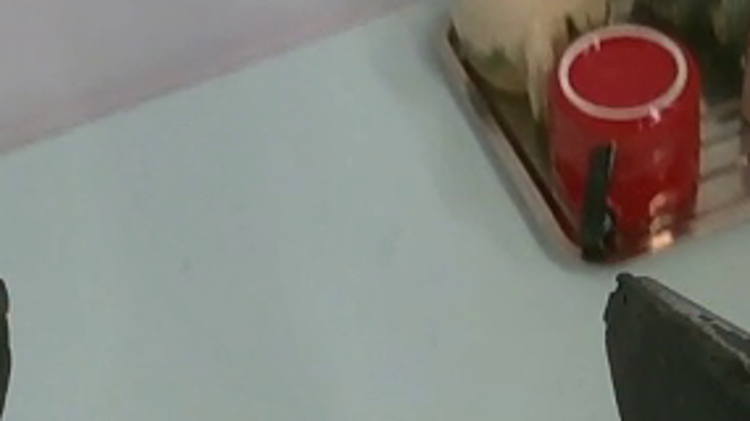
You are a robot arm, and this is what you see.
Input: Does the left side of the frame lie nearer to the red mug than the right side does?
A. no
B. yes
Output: A. no
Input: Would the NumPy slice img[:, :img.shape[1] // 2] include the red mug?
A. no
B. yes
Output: A. no
